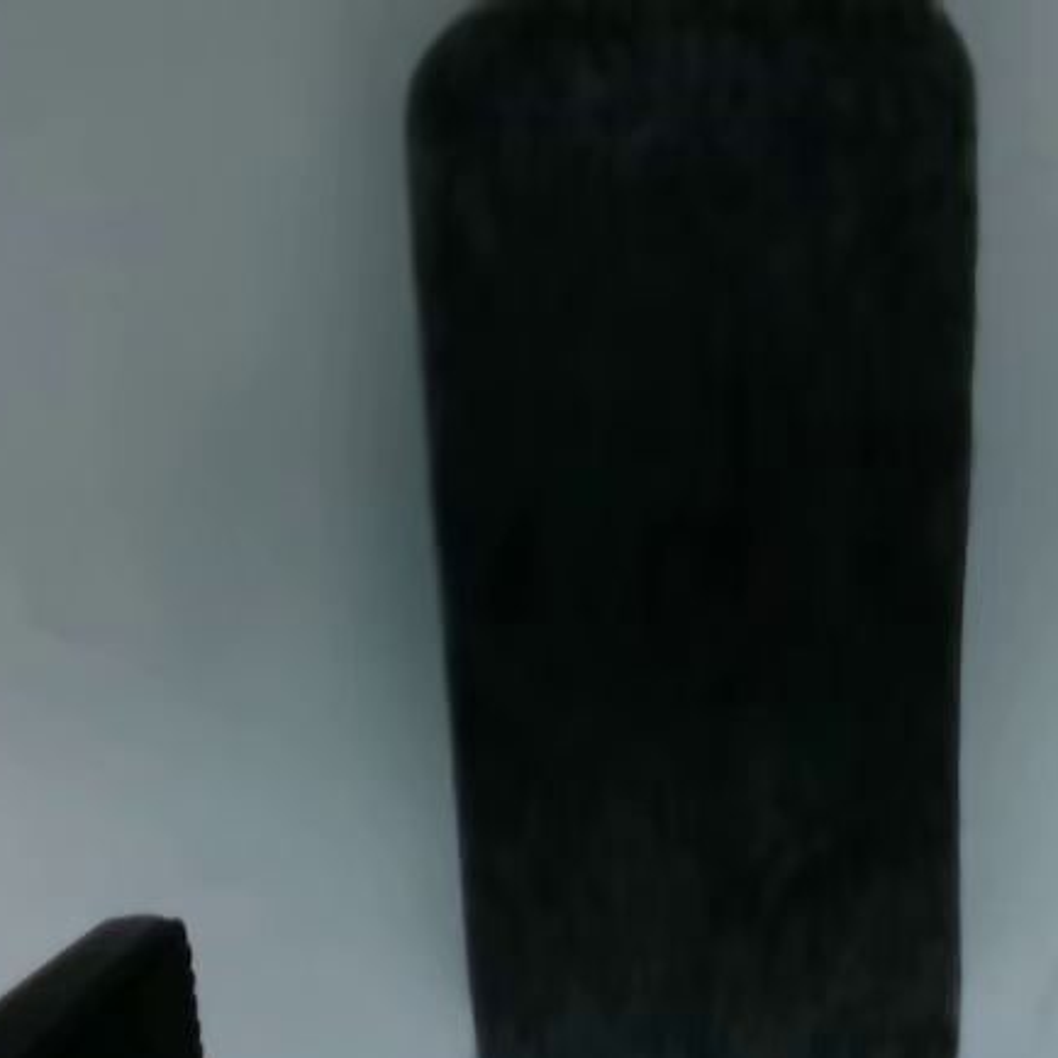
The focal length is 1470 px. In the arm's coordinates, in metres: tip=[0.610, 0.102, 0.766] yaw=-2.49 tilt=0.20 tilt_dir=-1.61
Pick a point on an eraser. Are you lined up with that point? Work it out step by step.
Eraser: at (693, 561)
Going straight down, the gripper lands at: (643, 825)
Gap right in the image ≈ 0.004 m
Gap up in the image ≈ 0.027 m
Image right, in the arm's axes = (cos(yaw), sin(yaw)) = (cos(-2.49), sin(-2.49)) = (-0.795, -0.606)
Image up, in the arm's axes = (-sin(yaw), cos(yaw)) = (0.606, -0.795)
Move = gap right × image right + gap up × image up = 0.004 × (-0.795, -0.606) + 0.027 × (0.606, -0.795) = (0.013, -0.024) m
New position = tip + move = (0.610, 0.102) + (0.013, -0.024) = (0.623, 0.078) m
Distance to move = √(0.013² + (-0.024)²) = 0.027 m
Lined up (within 0.02 m)? 0.027 ≥ 0.02, so no
